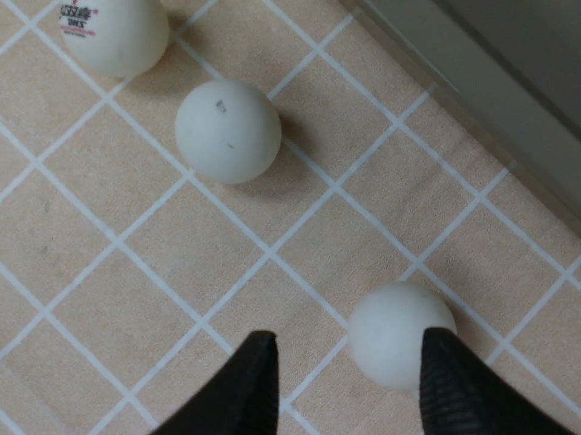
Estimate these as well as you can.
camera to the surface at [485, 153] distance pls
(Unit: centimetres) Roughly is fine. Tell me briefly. Somewhere near 23cm.
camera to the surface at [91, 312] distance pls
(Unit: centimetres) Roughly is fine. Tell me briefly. Somewhere near 23cm.
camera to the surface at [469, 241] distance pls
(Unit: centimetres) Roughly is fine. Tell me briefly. Somewhere near 23cm.
